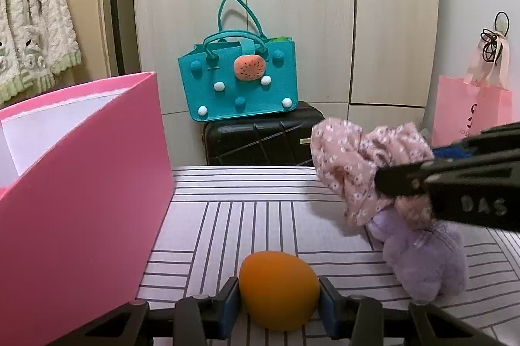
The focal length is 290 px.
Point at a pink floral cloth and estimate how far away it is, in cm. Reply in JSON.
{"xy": [349, 156], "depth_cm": 17.6}
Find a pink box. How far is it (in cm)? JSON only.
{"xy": [69, 183], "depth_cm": 9.6}
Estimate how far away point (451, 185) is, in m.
0.095
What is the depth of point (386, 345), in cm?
13.9
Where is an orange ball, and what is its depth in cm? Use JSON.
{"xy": [280, 288], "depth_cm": 13.4}
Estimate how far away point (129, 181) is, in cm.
15.7
